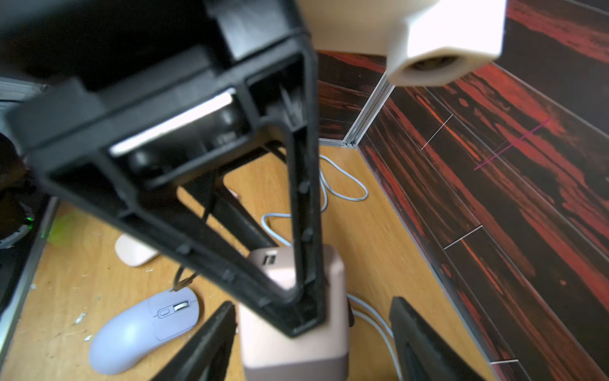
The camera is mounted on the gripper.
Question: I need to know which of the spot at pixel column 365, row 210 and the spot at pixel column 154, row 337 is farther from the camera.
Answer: spot at pixel column 365, row 210

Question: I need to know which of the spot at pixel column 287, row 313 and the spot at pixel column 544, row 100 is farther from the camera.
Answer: spot at pixel column 544, row 100

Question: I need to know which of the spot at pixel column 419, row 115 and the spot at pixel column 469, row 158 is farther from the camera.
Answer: spot at pixel column 419, row 115

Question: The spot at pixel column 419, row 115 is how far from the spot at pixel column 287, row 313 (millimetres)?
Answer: 646

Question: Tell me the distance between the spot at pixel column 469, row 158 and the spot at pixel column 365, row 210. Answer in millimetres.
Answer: 259

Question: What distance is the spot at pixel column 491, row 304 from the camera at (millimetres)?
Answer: 458

